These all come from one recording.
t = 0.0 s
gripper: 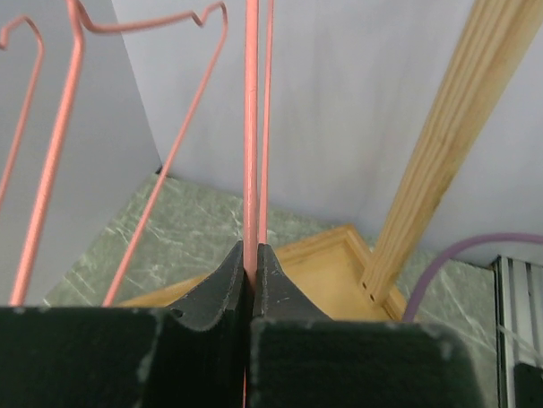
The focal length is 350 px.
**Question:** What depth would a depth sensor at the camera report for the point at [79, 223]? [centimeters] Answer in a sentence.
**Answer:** I'd say 61.2 cm.

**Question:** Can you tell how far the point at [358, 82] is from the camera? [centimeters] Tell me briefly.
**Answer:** 50.0 cm.

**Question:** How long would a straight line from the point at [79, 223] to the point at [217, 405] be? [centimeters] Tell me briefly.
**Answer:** Straight line: 63.6 cm.

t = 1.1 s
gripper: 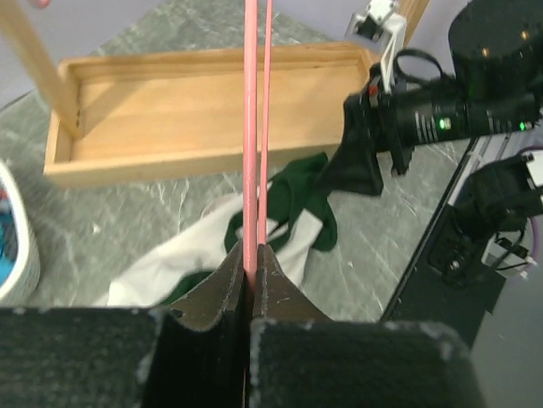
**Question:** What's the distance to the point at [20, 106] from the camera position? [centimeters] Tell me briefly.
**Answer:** Depth: 61.8 cm.

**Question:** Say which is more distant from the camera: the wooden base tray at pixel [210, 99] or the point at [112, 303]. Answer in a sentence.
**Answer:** The wooden base tray at pixel [210, 99] is the farther one.

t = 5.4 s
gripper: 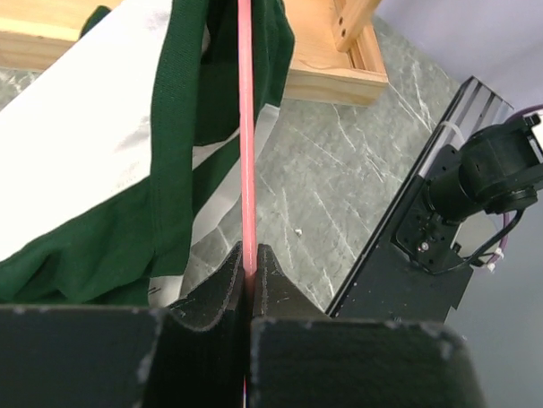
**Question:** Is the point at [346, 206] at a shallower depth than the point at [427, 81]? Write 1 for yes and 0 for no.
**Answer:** 1

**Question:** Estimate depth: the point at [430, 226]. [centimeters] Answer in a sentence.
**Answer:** It's about 43.7 cm away.

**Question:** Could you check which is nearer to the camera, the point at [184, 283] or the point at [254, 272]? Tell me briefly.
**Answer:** Should be the point at [254, 272].

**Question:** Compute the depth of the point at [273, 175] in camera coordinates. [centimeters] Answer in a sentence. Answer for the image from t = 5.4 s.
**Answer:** I'd say 41.1 cm.

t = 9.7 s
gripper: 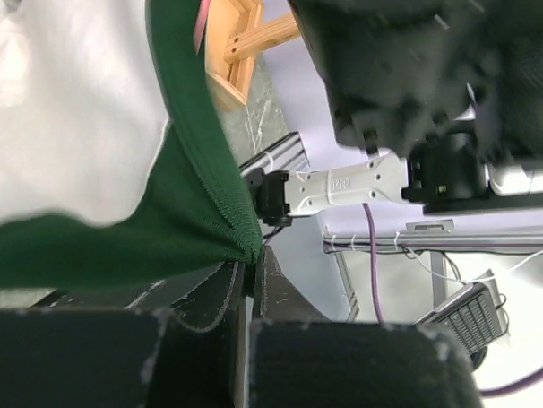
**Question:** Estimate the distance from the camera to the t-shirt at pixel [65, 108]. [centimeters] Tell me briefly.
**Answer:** Close to 35.6 cm.

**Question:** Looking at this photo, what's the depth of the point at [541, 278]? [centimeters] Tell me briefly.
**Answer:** Roughly 71.9 cm from the viewpoint.

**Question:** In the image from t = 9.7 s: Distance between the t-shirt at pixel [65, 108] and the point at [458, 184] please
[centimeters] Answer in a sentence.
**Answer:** I'd say 40.3 cm.

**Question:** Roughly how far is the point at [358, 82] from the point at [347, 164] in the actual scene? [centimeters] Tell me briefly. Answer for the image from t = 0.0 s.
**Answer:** 15.0 cm or so.

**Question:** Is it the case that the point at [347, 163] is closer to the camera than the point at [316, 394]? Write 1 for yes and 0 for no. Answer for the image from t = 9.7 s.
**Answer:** 0

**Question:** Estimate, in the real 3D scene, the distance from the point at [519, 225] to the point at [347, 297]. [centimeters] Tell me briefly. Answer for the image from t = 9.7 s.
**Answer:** 48.5 cm or so.

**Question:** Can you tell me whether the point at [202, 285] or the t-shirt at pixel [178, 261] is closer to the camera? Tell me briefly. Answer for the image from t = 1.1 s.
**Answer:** Should be the point at [202, 285].

